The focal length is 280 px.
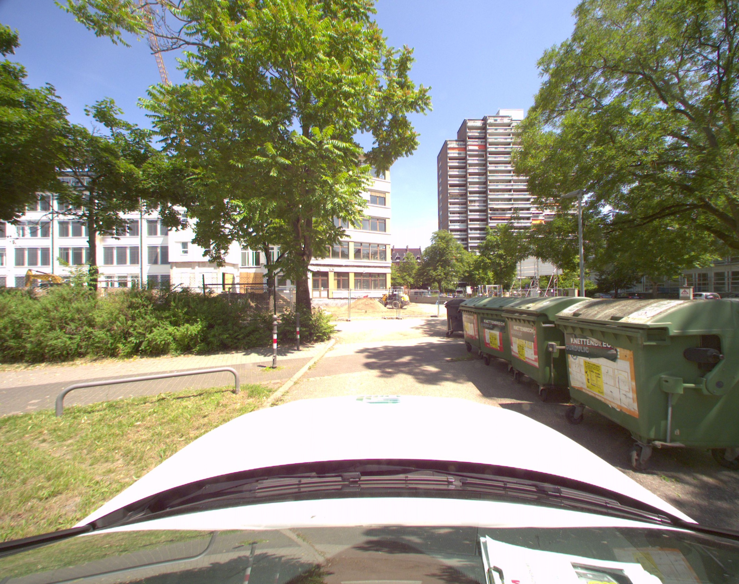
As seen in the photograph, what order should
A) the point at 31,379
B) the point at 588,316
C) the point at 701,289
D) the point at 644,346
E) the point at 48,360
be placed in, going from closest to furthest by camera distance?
the point at 644,346, the point at 588,316, the point at 31,379, the point at 48,360, the point at 701,289

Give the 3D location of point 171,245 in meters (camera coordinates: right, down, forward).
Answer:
(-27.15, -5.90, 36.96)

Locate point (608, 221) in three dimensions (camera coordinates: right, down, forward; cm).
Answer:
(1067, -310, 1263)

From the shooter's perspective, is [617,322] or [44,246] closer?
[617,322]

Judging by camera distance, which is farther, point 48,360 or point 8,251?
point 8,251

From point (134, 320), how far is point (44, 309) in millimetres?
1638

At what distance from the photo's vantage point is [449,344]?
28.5 feet

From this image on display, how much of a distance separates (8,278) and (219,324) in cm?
6016

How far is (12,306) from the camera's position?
6.15 metres

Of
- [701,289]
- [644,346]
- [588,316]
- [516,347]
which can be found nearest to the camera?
[644,346]

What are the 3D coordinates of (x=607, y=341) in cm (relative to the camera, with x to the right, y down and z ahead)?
(226, 49, 268)

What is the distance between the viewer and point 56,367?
6.10m

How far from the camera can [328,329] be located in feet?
29.9

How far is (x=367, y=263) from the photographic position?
128ft

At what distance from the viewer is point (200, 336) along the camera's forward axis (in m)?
7.34

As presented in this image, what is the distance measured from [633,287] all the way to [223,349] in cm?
5638

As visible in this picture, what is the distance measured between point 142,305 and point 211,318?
1.63 metres

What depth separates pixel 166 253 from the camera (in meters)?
40.8

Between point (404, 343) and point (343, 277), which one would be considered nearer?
point (404, 343)

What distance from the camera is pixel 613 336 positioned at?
260 cm

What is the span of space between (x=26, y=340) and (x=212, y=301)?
376cm

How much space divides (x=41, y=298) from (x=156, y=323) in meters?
3.45

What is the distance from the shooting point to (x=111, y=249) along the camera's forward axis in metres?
40.9
